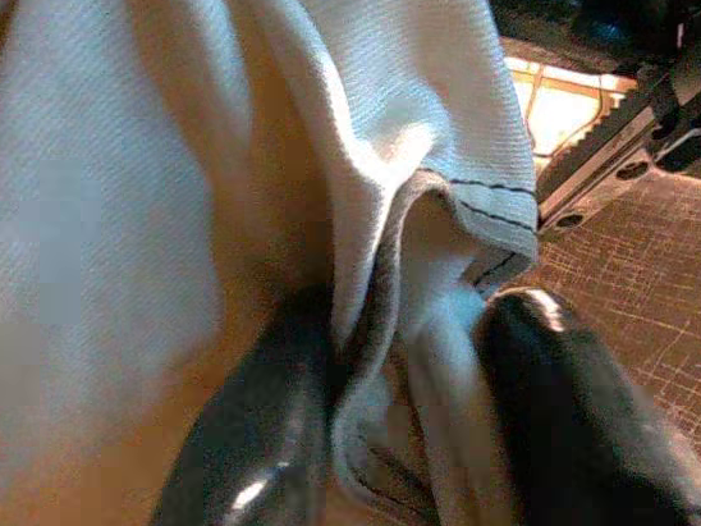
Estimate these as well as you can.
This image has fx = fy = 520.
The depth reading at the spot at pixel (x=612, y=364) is 0.066 metres.
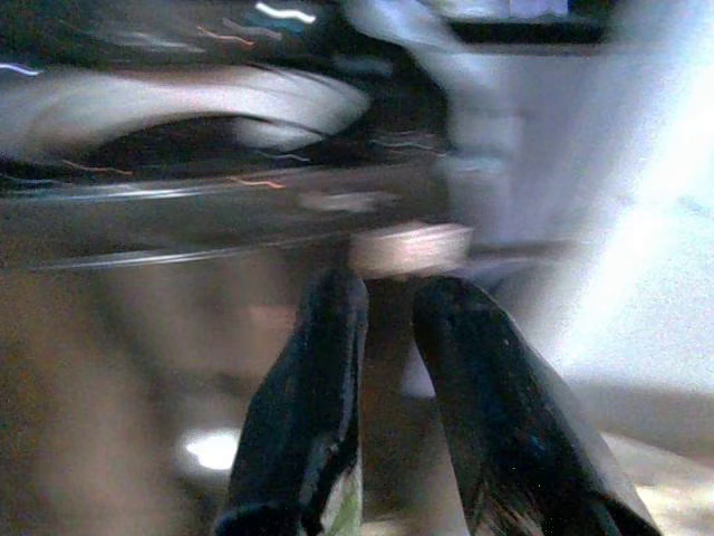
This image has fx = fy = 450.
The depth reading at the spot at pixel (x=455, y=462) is 0.072 metres.
